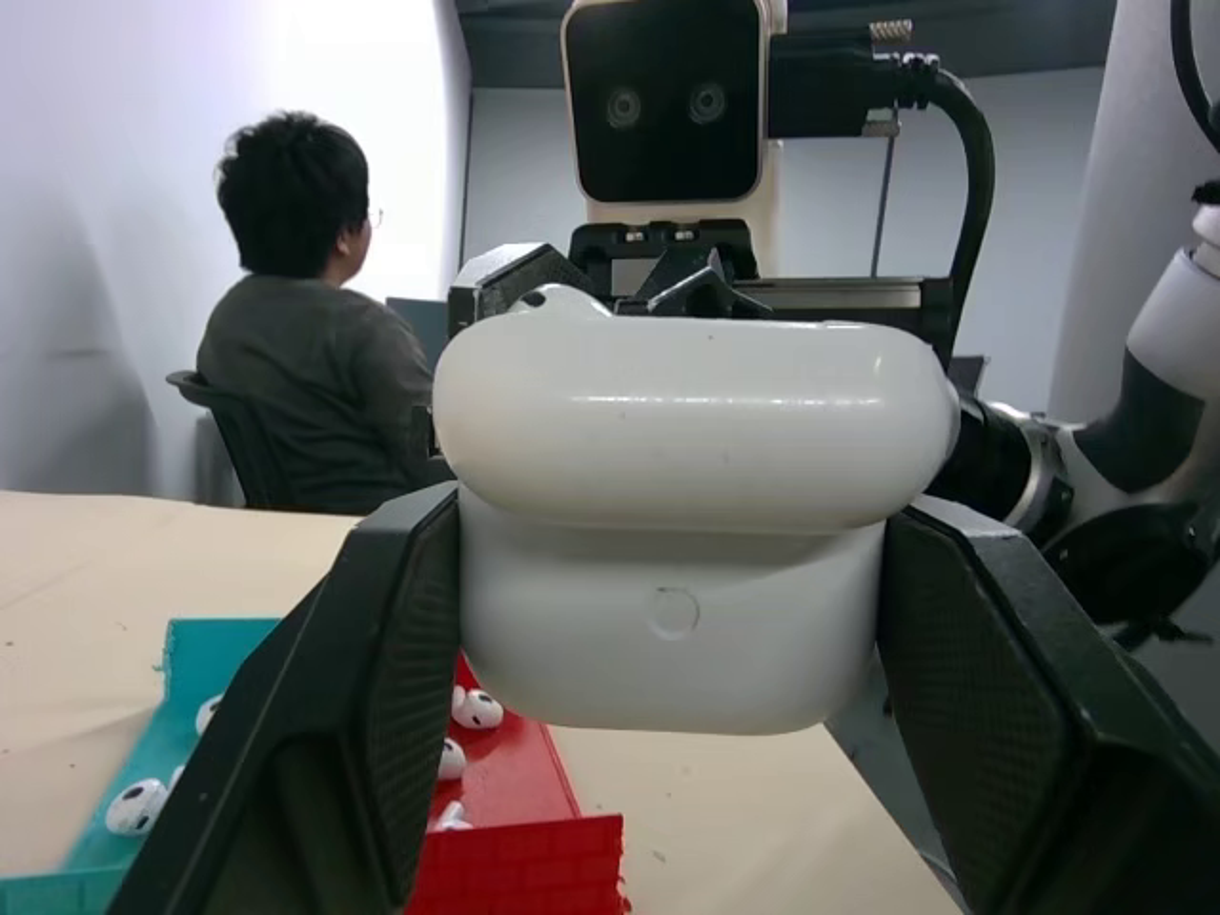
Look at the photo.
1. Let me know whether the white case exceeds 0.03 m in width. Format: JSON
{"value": true}
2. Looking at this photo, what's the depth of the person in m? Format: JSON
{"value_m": 0.950}
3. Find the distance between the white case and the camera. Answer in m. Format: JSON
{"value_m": 0.085}
